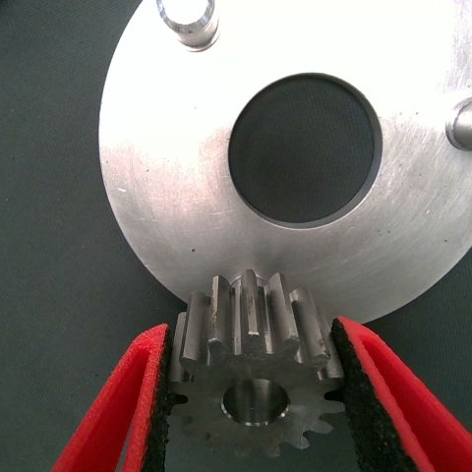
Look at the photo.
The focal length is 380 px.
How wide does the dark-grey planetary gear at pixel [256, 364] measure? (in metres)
0.039 metres
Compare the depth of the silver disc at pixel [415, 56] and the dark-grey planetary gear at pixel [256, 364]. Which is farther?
the silver disc
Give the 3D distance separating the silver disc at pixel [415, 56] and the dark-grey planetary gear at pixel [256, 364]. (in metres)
0.102 metres
